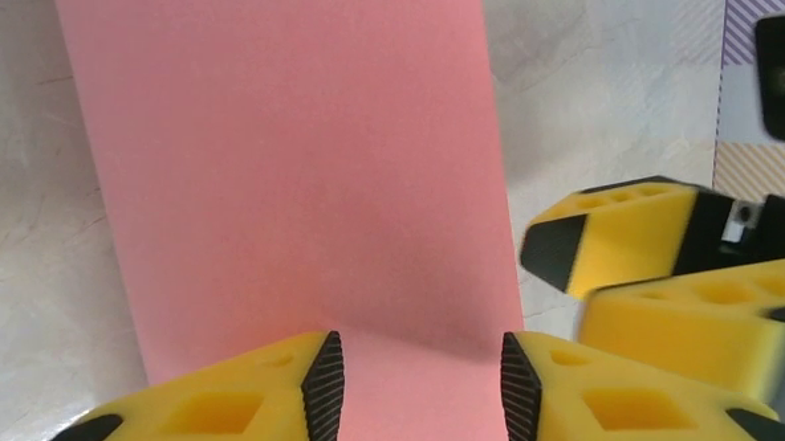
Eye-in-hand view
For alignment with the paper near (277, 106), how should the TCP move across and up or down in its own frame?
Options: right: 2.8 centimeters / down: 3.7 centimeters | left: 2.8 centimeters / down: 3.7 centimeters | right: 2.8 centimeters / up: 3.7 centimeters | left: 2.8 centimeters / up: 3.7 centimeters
left: 2.8 centimeters / up: 3.7 centimeters
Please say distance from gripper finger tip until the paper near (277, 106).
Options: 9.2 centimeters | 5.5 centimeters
5.5 centimeters
